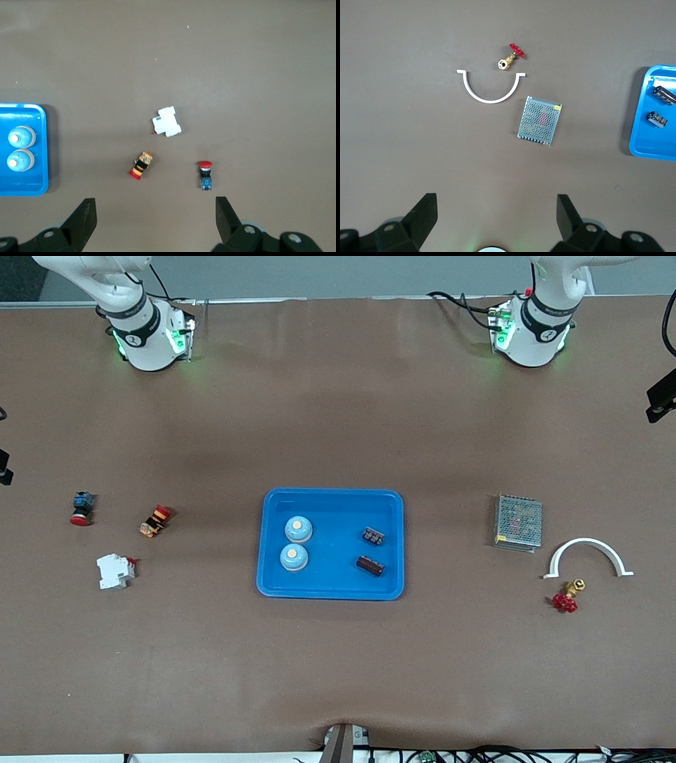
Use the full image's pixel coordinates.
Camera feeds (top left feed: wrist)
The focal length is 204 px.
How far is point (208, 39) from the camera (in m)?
0.572
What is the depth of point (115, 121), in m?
0.589
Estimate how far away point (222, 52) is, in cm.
57.6
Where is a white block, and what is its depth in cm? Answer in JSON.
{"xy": [168, 122], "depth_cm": 55.8}
